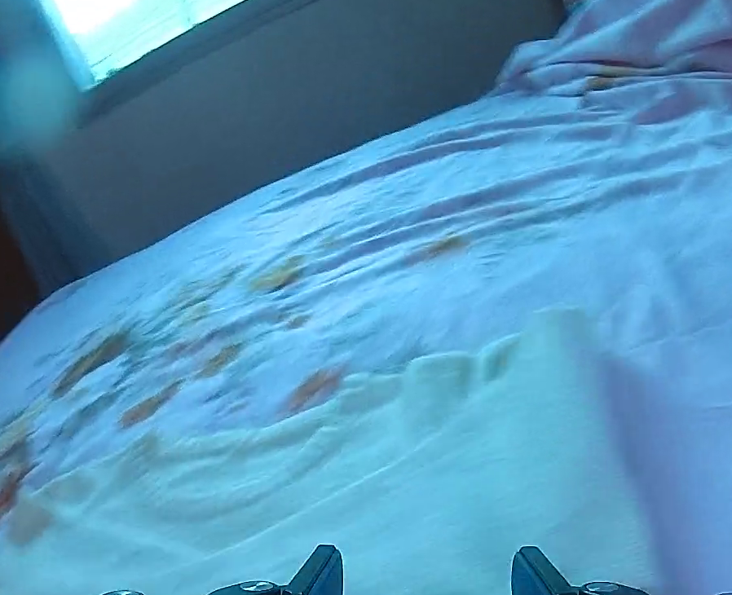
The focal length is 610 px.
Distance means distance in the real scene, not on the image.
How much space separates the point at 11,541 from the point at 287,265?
382mm

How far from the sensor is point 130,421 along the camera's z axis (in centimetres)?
45.9

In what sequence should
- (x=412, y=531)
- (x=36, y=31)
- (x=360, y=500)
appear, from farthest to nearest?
(x=36, y=31), (x=360, y=500), (x=412, y=531)

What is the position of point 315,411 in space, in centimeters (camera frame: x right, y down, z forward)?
(-3.0, 6.6, 35.5)

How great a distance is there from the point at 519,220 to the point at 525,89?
0.658 metres

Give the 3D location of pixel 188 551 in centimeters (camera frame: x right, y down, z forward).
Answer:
(-9.4, 12.6, 28.5)

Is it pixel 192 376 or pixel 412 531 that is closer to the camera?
pixel 412 531

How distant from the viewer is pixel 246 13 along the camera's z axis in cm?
174.1

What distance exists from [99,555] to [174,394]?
17.6 centimetres

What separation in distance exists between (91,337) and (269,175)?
3.785ft

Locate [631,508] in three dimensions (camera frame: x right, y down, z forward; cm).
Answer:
(9.6, 7.4, 19.5)

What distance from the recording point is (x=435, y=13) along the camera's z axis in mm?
1686

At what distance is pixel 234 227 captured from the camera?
0.961 m

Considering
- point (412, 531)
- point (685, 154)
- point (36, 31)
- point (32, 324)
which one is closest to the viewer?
point (412, 531)

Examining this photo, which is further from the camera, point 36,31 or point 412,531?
point 36,31

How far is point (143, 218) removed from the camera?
6.430 ft

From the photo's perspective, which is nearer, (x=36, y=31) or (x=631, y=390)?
(x=631, y=390)

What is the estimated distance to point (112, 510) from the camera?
35.0 centimetres

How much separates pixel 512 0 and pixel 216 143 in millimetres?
997

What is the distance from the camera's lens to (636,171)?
47.7 centimetres

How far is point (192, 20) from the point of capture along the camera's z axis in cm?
188.5

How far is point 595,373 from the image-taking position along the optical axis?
266 millimetres

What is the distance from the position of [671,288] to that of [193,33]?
183.9 cm
